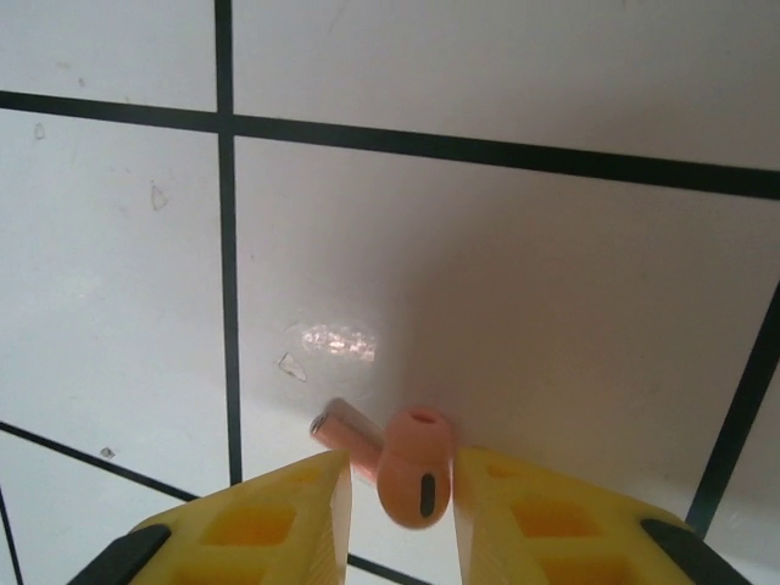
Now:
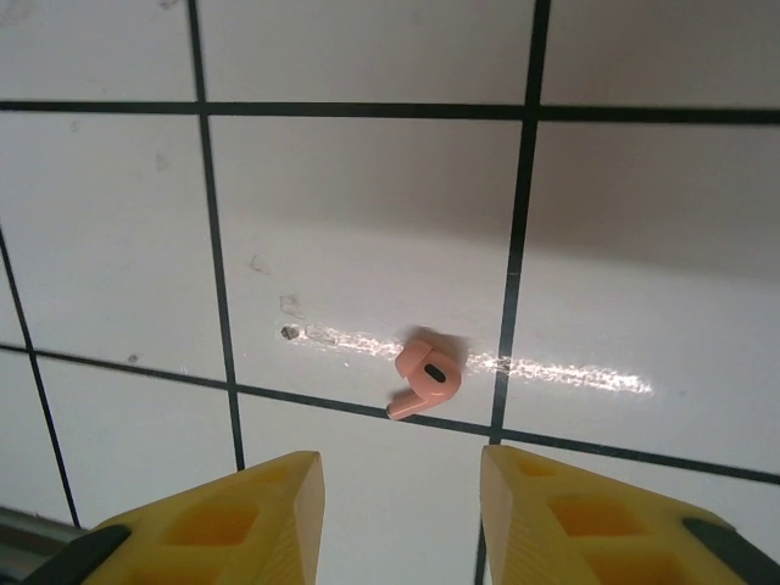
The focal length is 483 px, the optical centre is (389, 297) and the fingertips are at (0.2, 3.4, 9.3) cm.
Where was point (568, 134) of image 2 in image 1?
out of view
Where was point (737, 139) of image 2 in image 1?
out of view
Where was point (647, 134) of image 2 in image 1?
out of view
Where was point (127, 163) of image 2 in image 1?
[110, 195]
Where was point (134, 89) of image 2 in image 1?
[124, 85]
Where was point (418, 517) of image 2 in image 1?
out of view
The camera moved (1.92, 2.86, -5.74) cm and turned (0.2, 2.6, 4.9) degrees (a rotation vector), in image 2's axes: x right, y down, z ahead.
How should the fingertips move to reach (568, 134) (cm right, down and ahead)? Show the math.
Same point in image 1: out of view, so can't triangulate
Depth: about 12.6 cm
Right of the camera = (x - centre x) * depth / focal length = (568 - 389) * 12.6 / 483 = 4.7 cm
Down from the camera = (y - centre y) * depth / focal length = (134 - 297) * 12.6 / 483 = -4.3 cm
From the fingertips = (right, down, depth) - fingertips = (4.7, -4.3, 12.6) - (0.2, 3.4, 9.3) = (4.5, -7.7, 3.3) cm
If I closed now, would that point be between the fingertips? no
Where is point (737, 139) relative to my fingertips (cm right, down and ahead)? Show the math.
Same point in image 1: out of view, so can't triangulate
Depth: about 11.6 cm
Right of the camera = (x - centre x) * depth / focal length = (737 - 389) * 11.6 / 483 = 8.4 cm
Down from the camera = (y - centre y) * depth / focal length = (139 - 297) * 11.6 / 483 = -3.8 cm
From the fingertips = (right, down, depth) - fingertips = (8.4, -3.8, 11.6) - (0.2, 3.4, 9.3) = (8.2, -7.2, 2.3) cm
If I closed now, would that point be between the fingertips? no
